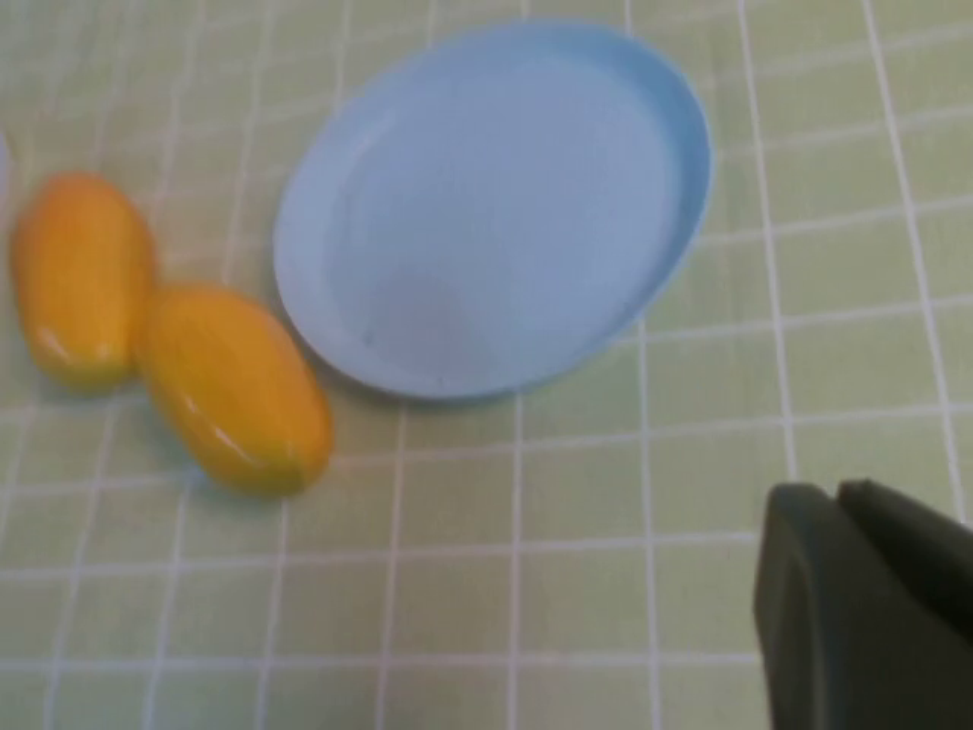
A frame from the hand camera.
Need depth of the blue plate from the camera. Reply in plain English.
Roughly 40 cm from the viewpoint.
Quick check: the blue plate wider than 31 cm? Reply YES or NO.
NO
